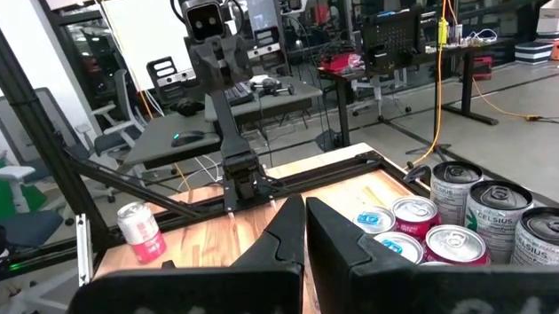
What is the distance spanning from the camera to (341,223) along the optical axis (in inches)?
3.12

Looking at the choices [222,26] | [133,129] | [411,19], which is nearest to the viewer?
[222,26]

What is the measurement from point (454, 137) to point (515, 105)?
3.599 feet

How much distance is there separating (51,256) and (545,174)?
108.29 inches

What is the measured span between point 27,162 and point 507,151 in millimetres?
4154

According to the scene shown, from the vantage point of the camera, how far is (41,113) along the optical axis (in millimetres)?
559

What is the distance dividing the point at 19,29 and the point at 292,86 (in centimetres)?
297.9

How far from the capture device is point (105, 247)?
2.259ft

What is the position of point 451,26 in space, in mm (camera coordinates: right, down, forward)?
(1706, -1301, 2805)

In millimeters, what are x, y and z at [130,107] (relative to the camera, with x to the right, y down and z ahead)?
(-1442, -478, 2795)

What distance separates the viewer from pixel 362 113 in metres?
3.79

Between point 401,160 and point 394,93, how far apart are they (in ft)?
5.33

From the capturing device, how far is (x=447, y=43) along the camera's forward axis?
2756 millimetres

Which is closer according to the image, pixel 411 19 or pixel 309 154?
pixel 411 19

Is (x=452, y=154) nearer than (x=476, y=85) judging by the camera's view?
Yes

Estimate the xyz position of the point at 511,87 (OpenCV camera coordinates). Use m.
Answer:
(3.026, -0.908, 3.667)

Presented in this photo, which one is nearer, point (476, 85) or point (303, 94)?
point (303, 94)

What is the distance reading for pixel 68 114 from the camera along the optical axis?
2.85 meters

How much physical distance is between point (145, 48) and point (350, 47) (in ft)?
6.79

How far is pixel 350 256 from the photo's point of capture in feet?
0.20

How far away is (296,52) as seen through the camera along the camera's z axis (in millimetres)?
3199

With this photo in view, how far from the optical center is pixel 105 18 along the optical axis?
9.353 ft

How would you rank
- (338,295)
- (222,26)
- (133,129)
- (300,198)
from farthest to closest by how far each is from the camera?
1. (133,129)
2. (222,26)
3. (300,198)
4. (338,295)
